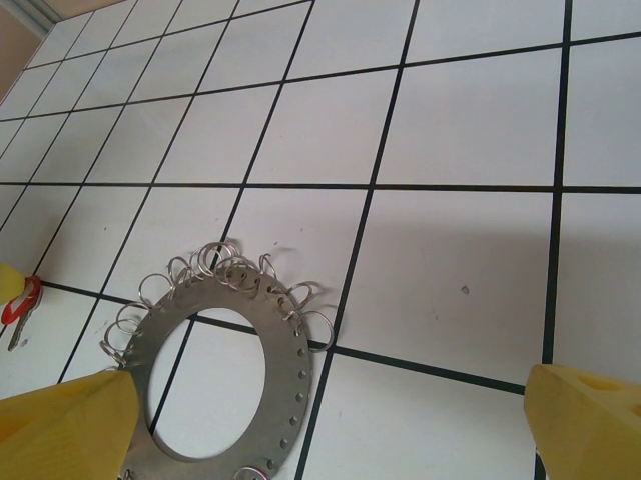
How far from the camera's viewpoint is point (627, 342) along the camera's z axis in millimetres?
160

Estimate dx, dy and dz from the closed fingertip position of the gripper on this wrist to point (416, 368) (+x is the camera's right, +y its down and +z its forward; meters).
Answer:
(0.044, 0.025, 0.096)

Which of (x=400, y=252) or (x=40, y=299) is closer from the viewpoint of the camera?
(x=400, y=252)

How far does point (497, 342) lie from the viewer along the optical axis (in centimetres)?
18.0

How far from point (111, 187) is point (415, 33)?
28.9 centimetres

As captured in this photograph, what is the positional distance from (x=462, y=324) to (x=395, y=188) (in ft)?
0.294

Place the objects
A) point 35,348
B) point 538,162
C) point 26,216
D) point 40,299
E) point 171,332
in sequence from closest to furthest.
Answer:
point 538,162
point 171,332
point 35,348
point 40,299
point 26,216

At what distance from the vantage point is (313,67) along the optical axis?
317mm

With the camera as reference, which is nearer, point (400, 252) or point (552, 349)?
point (552, 349)

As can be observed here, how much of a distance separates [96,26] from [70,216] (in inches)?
13.52

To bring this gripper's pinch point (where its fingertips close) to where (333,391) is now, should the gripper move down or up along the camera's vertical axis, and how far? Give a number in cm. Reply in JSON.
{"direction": "down", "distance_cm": 4.0}

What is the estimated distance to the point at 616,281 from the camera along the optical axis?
171 mm

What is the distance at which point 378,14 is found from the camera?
31.3 centimetres

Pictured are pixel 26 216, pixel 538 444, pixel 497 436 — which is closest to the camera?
pixel 538 444

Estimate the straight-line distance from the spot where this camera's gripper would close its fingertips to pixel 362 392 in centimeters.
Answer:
11.0

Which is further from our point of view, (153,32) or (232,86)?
(153,32)

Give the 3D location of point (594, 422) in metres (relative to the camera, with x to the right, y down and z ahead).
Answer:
(0.049, 0.032, 0.070)

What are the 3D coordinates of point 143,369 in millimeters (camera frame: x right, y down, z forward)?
(-114, 81, 253)

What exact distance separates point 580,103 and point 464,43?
3.54 inches

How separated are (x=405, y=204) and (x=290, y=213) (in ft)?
0.248

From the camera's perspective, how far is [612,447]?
0.216 feet

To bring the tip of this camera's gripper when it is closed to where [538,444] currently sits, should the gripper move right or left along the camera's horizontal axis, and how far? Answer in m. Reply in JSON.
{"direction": "right", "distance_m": 0.047}

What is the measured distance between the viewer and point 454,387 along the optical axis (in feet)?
0.586

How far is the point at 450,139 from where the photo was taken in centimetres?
23.6

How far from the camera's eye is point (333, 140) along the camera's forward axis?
274mm

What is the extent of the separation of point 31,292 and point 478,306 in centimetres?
35.3

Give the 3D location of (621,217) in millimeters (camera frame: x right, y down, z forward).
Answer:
(139, -12, 181)
